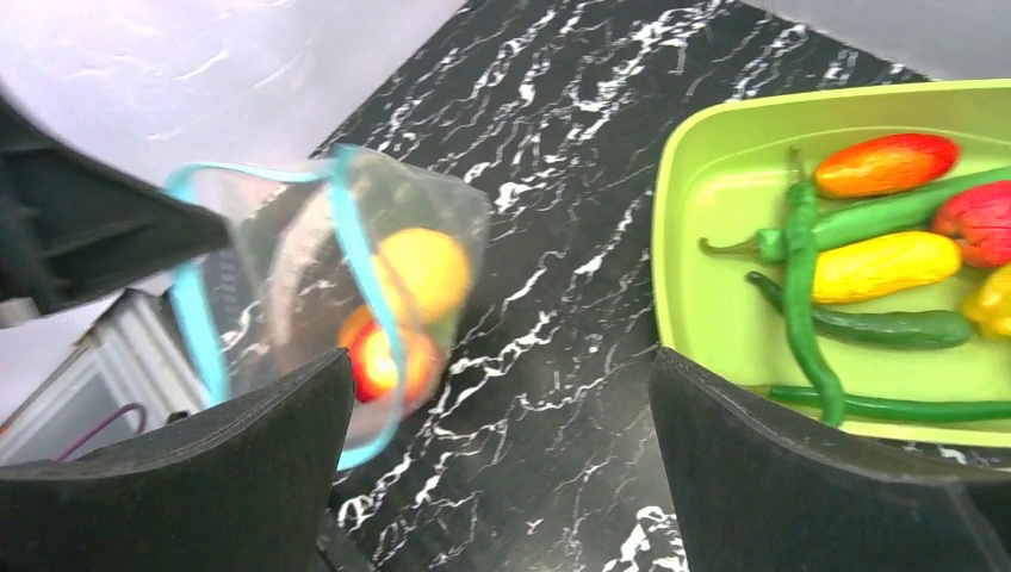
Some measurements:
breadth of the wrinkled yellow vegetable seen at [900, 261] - 4.6 cm
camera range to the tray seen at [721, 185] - 50.6 cm
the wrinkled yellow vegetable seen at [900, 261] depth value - 40.4 cm
